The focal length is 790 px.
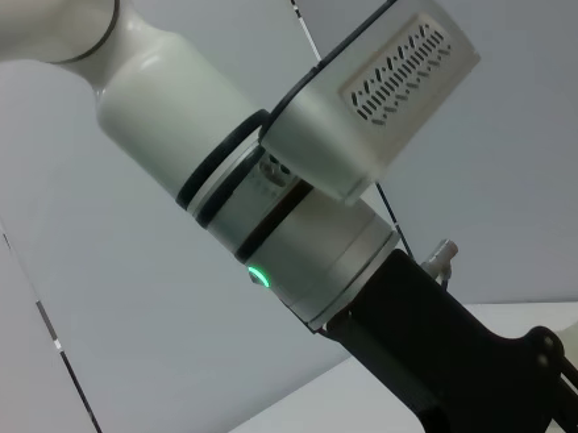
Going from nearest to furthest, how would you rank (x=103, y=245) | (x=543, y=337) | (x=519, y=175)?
(x=543, y=337) → (x=519, y=175) → (x=103, y=245)

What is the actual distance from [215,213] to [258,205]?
0.070ft

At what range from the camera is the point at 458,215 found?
857 mm

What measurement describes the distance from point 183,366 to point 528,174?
16.27 inches

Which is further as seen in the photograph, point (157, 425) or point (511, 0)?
point (157, 425)

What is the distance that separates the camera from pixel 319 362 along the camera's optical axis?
0.926m

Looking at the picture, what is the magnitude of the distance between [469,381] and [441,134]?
50.2 centimetres

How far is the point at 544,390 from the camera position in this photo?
13.92 inches

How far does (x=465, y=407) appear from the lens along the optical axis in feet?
1.133

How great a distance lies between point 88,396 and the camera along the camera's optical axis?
839 mm

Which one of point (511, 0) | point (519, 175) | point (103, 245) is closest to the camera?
point (511, 0)

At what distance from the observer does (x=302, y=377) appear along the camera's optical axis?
3.011 ft

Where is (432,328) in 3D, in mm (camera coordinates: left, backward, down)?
(-63, -352, 49)

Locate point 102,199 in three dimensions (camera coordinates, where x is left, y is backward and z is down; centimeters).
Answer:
(19.8, -84.6, -1.8)

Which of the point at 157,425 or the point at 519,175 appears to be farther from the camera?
the point at 157,425

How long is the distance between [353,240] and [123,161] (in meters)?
0.546

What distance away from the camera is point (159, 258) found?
86.7 centimetres

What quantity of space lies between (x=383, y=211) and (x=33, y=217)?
1.323 ft

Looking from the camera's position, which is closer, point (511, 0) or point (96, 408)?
point (511, 0)

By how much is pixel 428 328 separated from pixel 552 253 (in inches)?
17.79

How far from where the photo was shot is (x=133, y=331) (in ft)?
2.805

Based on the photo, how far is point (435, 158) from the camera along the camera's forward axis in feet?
2.772

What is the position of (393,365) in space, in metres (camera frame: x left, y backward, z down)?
(-0.045, -0.351, 0.065)
